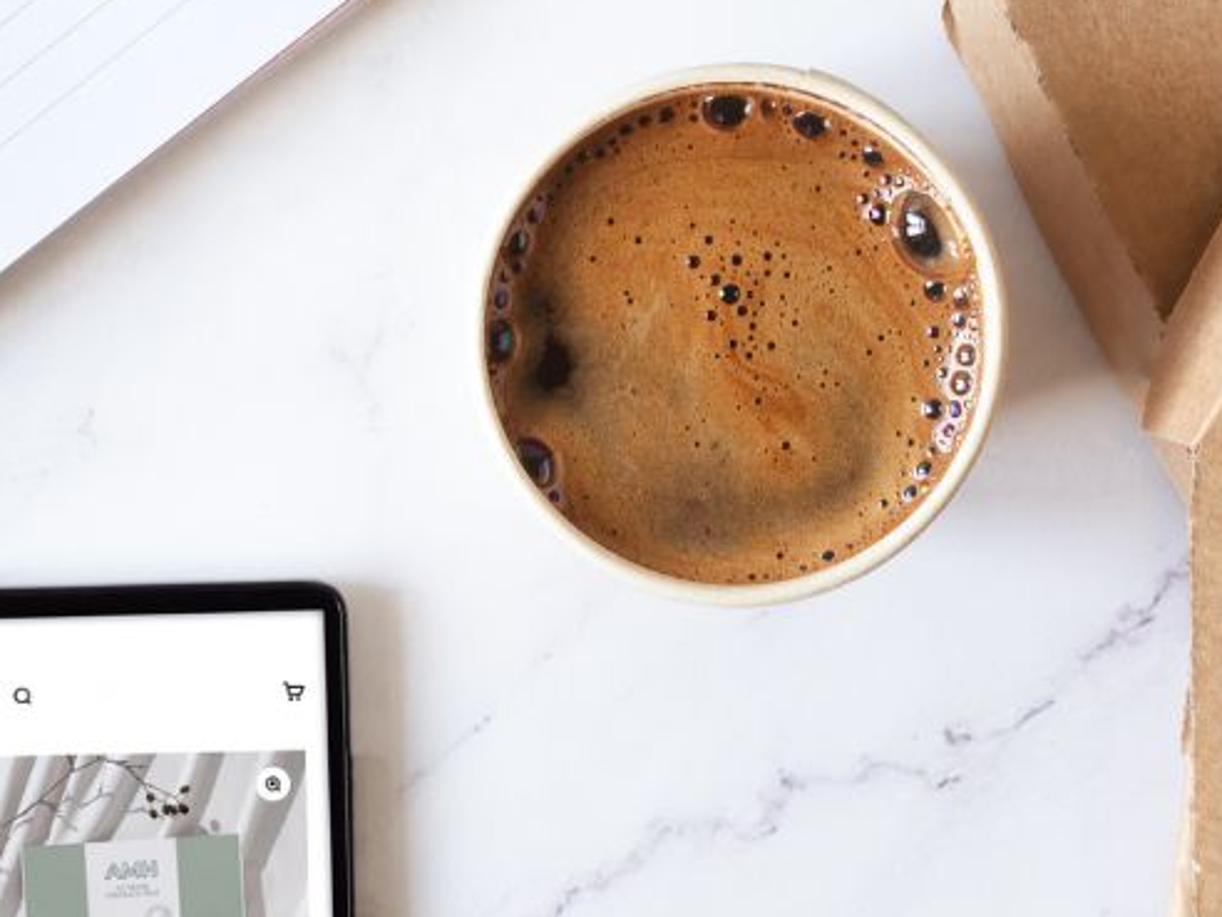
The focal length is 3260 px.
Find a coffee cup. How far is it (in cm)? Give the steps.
Location: (743, 336)
Edge pixels: (674, 590), (813, 73)
Apparent size = sqrt((813 - 674)^2 + (590 - 73)^2) = 535 px
Real size: about 8.0 cm
Depth = focal length * real size / apparent size = 3260 * 8.0 / 535 = 48.7 cm
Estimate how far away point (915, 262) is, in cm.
48.6
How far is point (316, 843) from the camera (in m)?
0.522
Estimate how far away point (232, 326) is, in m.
0.521
